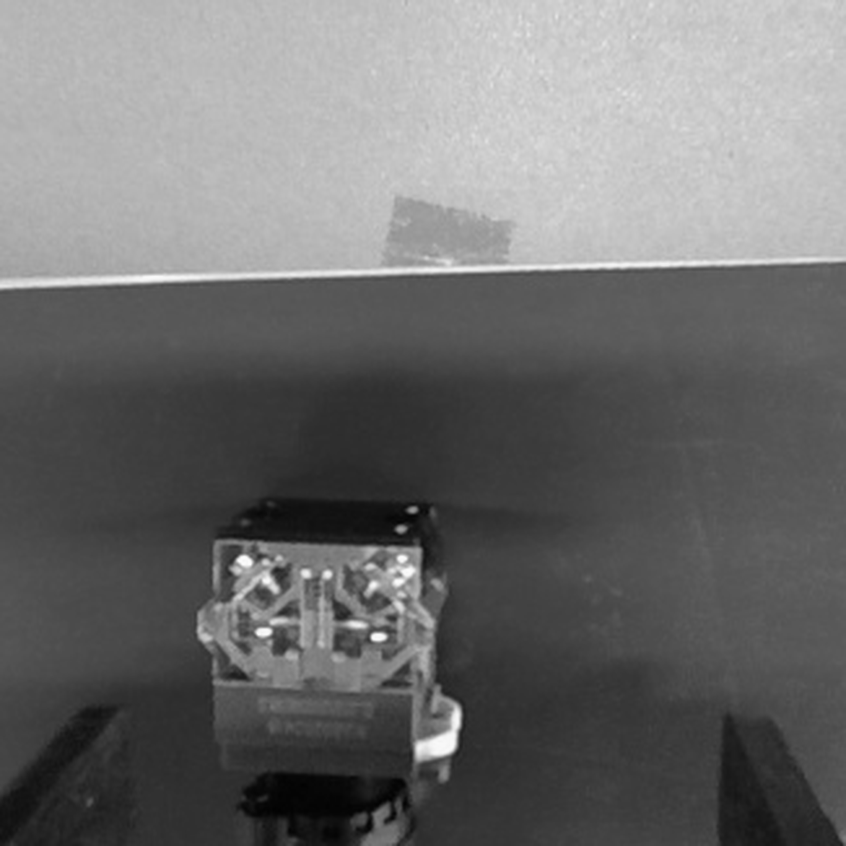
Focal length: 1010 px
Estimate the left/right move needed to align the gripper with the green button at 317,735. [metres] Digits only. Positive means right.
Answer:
-0.017
